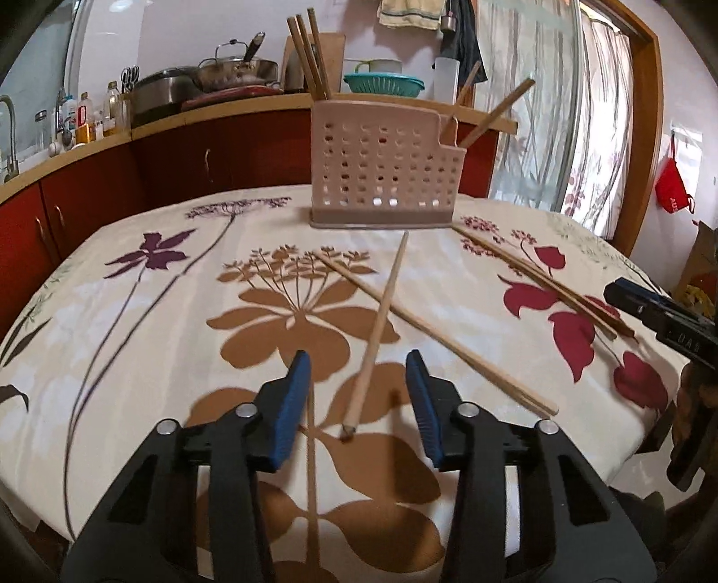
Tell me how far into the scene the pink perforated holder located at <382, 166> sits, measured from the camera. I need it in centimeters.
28.0cm
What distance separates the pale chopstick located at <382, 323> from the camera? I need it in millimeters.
187mm
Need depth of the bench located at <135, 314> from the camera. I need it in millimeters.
172mm
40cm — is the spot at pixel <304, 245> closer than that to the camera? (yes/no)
yes
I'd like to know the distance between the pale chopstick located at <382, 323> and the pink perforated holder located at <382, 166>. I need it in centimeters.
18.2cm
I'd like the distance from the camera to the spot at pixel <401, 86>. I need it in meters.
0.735m
